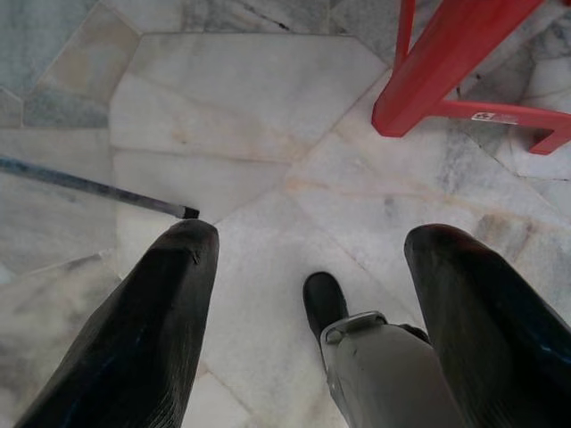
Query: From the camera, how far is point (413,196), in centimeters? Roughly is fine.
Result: It's about 66 cm away.
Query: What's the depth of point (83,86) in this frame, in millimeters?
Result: Depth: 698 mm.
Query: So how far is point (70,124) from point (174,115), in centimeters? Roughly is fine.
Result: ~20 cm
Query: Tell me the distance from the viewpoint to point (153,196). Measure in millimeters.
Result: 671 mm.
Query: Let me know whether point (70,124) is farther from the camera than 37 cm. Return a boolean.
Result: True
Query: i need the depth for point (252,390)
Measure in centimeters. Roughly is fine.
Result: Depth: 64 cm.
